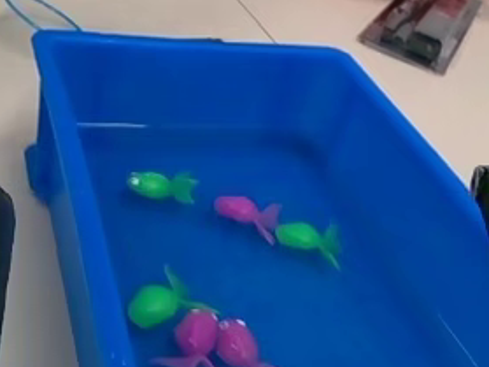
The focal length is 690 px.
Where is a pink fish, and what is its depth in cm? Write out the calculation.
Position in the image: (240, 209)
Edges: (216, 211), (275, 224)
Size in pixels = √((275 - 216)² + (224 - 211)²) = 60 px
Physical size ≈ 3.3 cm
Depth = focal length × physical size / size in pixels = 690 × 3.3 / 60 = 38.0 cm
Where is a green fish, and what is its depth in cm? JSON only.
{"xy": [155, 187], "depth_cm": 35.6}
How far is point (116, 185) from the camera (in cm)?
36.2
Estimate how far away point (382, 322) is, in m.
0.332
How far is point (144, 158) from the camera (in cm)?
38.0
